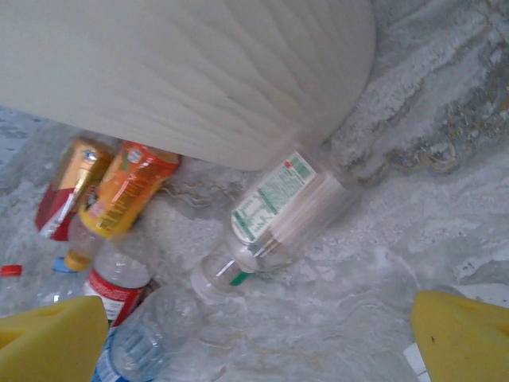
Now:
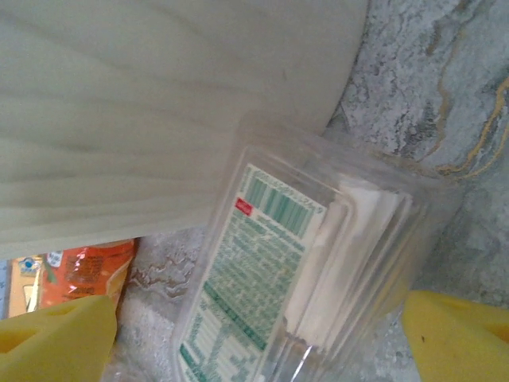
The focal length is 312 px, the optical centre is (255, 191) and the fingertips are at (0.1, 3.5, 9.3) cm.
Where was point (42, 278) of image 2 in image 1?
[116, 167]
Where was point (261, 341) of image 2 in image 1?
[276, 211]
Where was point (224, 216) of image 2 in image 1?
[277, 166]
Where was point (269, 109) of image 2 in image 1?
[305, 130]
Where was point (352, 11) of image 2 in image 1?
[351, 102]
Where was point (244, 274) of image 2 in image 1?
[278, 187]
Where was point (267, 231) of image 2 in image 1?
[293, 175]
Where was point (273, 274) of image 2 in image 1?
[290, 190]
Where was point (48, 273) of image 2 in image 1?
[123, 164]
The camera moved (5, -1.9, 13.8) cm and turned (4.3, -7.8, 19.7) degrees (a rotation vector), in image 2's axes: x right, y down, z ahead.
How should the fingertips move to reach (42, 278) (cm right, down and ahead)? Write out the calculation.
Match in image 1: (116, 167)
Lens distortion: small
Corrected for the turn = (116, 167) rotated by (-4.3, 7.8, -19.7) degrees = (167, 230)
Shift in x = 167 - 42 = 125 px
Pixels from centre = 167 - 255 = -88 px
Depth = (focal length * move right - pixels from centre * move ahead) / shift = (312 * 5 - (-88) * 13.8) / 125 = (1560 - (-1214.4)) / 125 = 2774.4 / 125 = 22.2 cm
Right of the camera ≈ -15.4 cm
Down from the camera ≈ 6.3 cm
From the fingertips = (right, down, depth) - fingertips = (-15.4, 6.3, 22.2) - (0.1, 3.5, 9.3) = (-15.5, 2.8, 12.9) cm
Would closing now pinch that exact spot? no
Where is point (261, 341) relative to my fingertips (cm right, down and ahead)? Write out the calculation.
Match in image 1: (276, 211)
Lens distortion: small
Corrected for the turn = (276, 211) rotated by (-4.3, 7.8, -19.7) degrees = (329, 219)
Shift in y = 219 - 341 = -122 px
Pixels from centre = 219 - 191 = 28 px
Depth = (focal length * move down - pixels from centre * move ahead) / shift = (312 * (-1.9) - 28 * 13.8) / (-122) = (-592.8 - 386.4) / (-122) = -979.2 / (-122) = 8.0 cm
Right of the camera = (x - centre x) * depth / focal length = (261 - 255) * 8.0 / 312 = 0.2 cm
Down from the camera = (y - centre y) * depth / focal length = (341 - 191) * 8.0 / 312 = 3.8 cm
From the fingertips = (right, down, depth) - fingertips = (0.2, 3.8, 8.0) - (0.1, 3.5, 9.3) = (0.1, 0.3, -1.3) cm
Would closing now pinch that exact spot? yes
